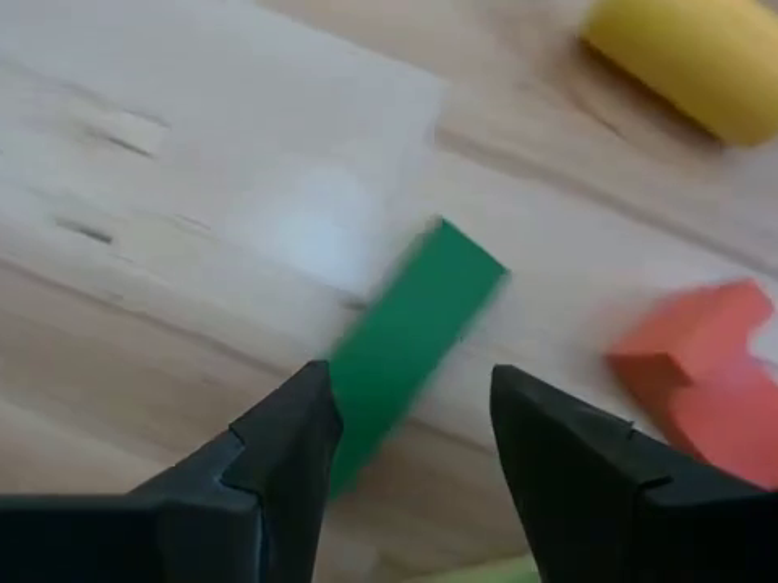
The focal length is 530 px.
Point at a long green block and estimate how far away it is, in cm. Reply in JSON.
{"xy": [391, 350], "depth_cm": 13.0}
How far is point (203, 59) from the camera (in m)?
0.151
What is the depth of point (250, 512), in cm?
5.8
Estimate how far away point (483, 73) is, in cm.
15.5
